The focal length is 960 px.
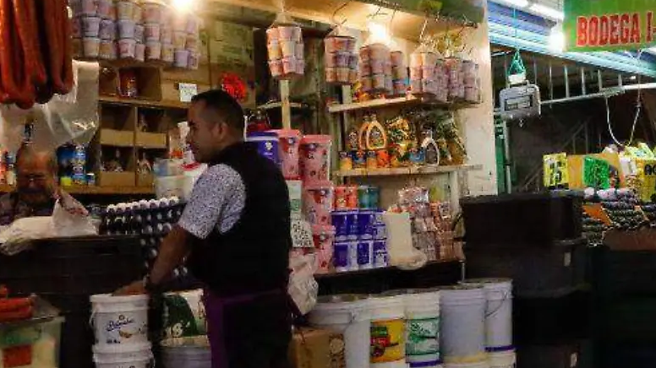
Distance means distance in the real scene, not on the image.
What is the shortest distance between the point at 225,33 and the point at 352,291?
2.89 m

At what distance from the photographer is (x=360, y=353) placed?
5416 mm

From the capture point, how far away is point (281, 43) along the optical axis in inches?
280

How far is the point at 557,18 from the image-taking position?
36.4 ft

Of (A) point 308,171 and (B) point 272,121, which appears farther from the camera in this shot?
(B) point 272,121

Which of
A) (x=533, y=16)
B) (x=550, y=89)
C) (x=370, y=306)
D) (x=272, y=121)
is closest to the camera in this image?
(x=370, y=306)

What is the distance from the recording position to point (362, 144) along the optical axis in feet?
26.3

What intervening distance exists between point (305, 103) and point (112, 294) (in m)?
4.30

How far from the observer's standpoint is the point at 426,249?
6.98 meters

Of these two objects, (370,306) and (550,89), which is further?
(550,89)

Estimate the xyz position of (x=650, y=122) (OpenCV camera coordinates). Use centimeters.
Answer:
(484, -91, 1456)

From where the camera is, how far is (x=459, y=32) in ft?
28.8

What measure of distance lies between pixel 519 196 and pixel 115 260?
332 cm

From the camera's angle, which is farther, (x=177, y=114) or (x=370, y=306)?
(x=177, y=114)

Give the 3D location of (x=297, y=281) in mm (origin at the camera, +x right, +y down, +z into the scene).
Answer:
(-170, 537, 5246)

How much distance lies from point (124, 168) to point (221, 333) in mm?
4044

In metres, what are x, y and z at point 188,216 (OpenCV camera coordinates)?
(-0.58, 0.14, 3.95)

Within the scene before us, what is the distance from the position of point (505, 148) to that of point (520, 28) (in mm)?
1554

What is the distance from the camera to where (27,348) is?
402 cm

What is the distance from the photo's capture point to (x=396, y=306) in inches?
222

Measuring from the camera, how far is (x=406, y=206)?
7.05 m

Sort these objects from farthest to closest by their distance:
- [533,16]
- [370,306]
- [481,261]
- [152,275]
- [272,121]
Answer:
[533,16]
[272,121]
[481,261]
[370,306]
[152,275]

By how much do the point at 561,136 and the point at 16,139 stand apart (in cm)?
1015
